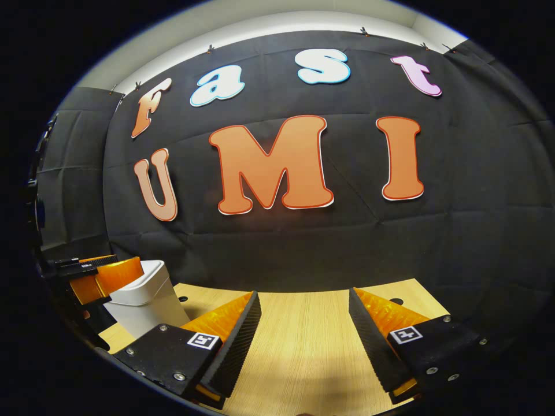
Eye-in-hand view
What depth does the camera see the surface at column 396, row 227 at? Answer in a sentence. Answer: The surface at column 396, row 227 sits 20.2 inches from the camera.
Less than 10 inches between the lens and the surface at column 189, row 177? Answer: no
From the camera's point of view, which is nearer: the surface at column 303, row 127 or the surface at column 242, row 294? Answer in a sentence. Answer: The surface at column 303, row 127 and the surface at column 242, row 294 differ in depth, and the closer of them is the surface at column 303, row 127.
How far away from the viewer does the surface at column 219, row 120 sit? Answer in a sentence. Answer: The depth at the surface at column 219, row 120 is 22.3 inches.
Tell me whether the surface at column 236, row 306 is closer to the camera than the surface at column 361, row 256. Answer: yes
